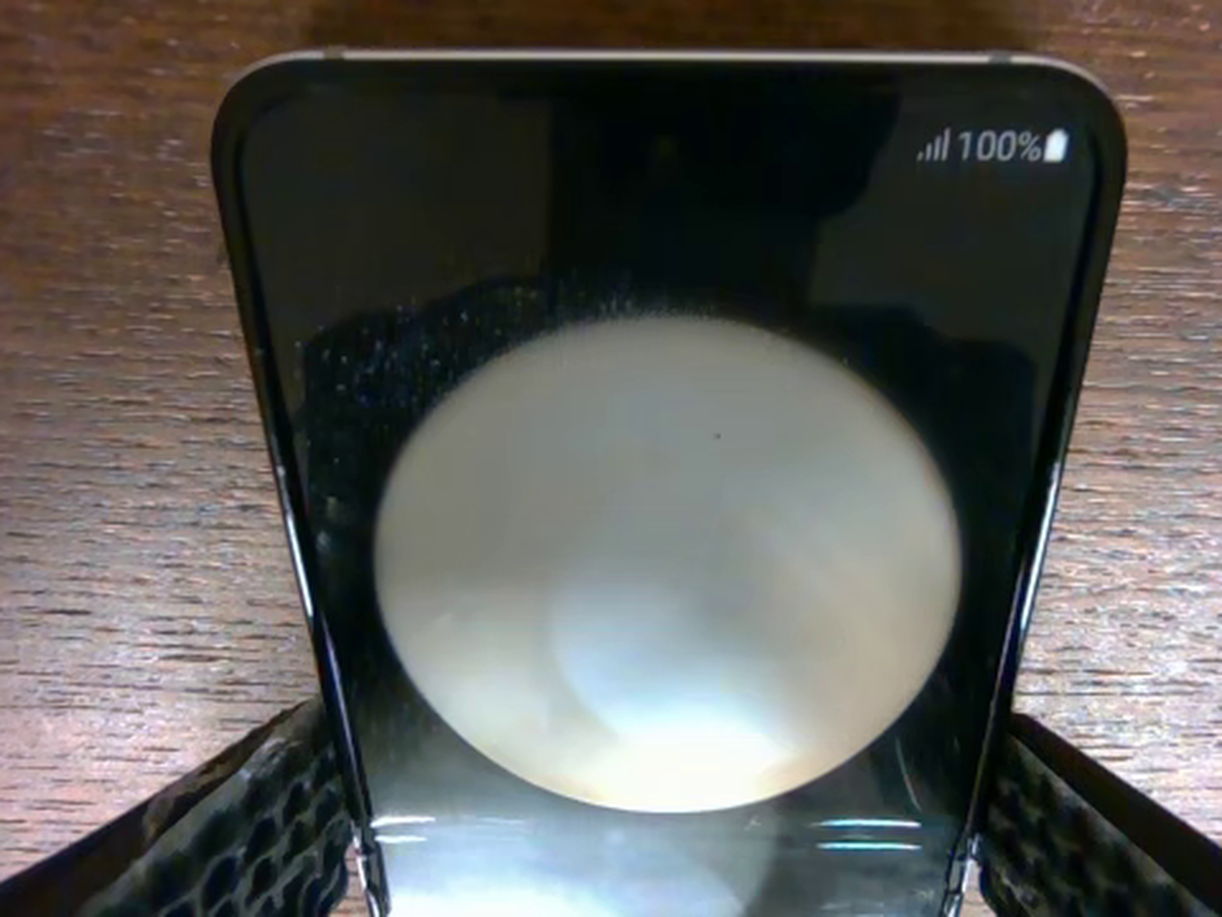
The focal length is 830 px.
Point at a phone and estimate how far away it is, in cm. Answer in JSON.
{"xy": [675, 253], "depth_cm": 6.9}
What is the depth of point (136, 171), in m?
0.072
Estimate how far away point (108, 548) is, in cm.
8.7
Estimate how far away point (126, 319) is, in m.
0.077
